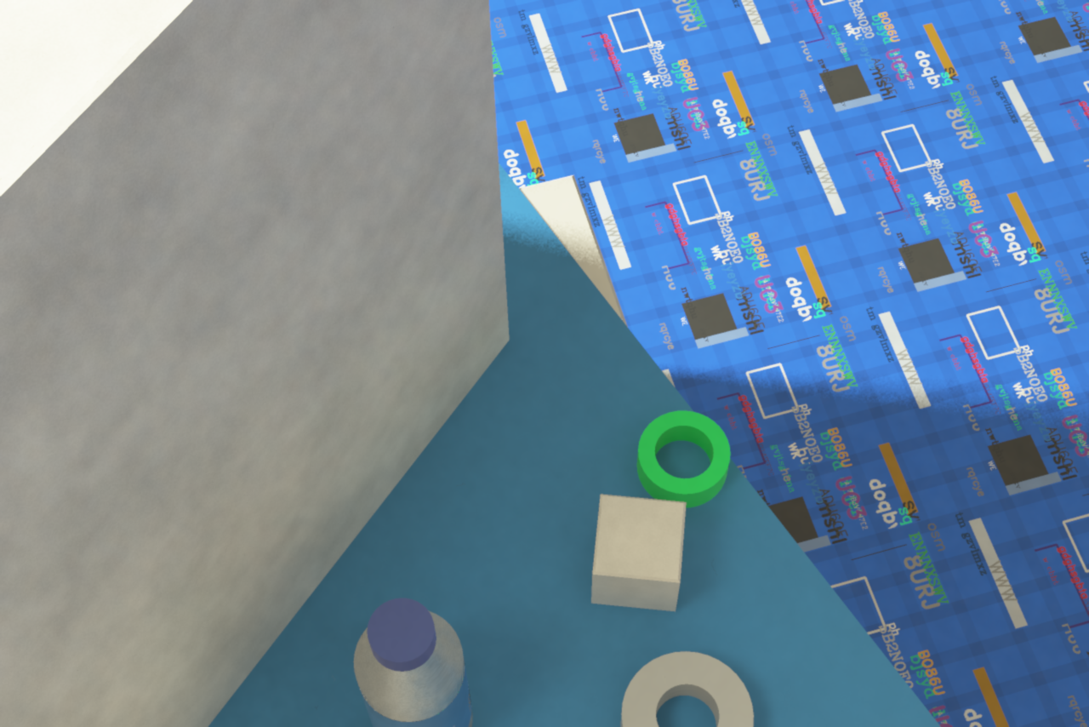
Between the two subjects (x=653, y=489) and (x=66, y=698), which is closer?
(x=66, y=698)

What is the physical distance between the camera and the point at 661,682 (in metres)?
0.87

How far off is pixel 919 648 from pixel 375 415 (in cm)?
100.0

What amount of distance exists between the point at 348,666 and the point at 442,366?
0.17 m

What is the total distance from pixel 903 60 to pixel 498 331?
123.7 centimetres

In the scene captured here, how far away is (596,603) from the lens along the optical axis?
0.91 m

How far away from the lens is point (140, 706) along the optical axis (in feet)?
2.58

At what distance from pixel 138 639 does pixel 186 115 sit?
28.0 cm

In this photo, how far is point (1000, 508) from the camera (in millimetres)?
1778

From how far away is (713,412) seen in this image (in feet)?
6.02

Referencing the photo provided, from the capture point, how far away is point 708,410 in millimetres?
1835

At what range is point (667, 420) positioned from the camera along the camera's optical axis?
0.94 meters

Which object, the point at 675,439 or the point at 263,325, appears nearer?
the point at 263,325

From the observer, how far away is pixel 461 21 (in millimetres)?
709

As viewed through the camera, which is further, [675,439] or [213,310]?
[675,439]

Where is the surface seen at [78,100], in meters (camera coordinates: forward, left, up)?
(0.514, 0.141, 0.079)

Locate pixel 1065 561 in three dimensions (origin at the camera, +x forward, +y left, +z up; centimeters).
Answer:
(174.9, -53.5, -20.3)

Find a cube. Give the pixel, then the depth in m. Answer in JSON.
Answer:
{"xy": [638, 552], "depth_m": 0.873}
